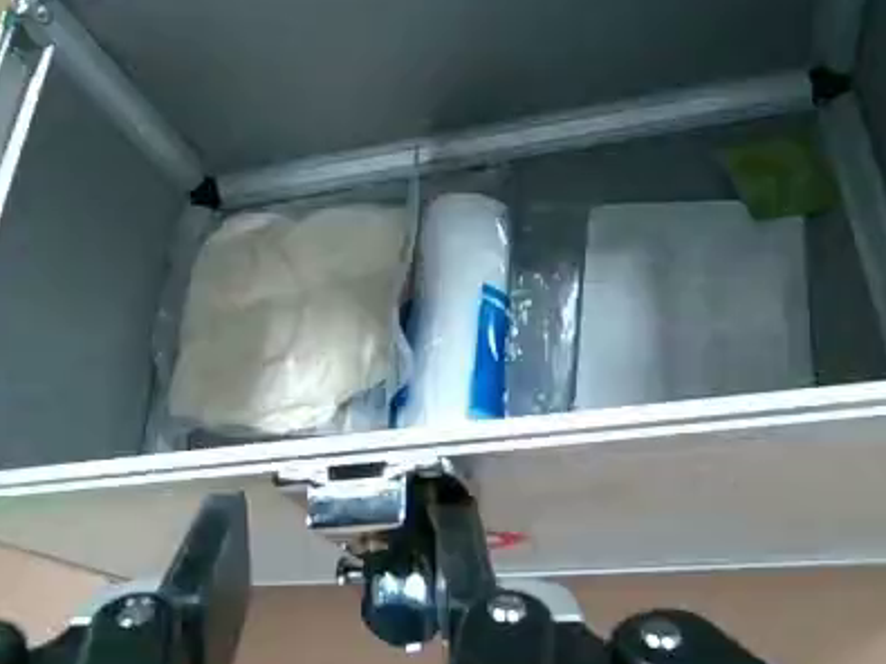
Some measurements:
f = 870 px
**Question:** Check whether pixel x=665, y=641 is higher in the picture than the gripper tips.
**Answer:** No

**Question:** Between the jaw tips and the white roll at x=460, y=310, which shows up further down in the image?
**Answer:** The jaw tips

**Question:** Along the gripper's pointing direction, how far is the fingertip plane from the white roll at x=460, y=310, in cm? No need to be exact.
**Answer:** ~11 centimeters

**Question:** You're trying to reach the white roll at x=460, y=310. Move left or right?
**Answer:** Right

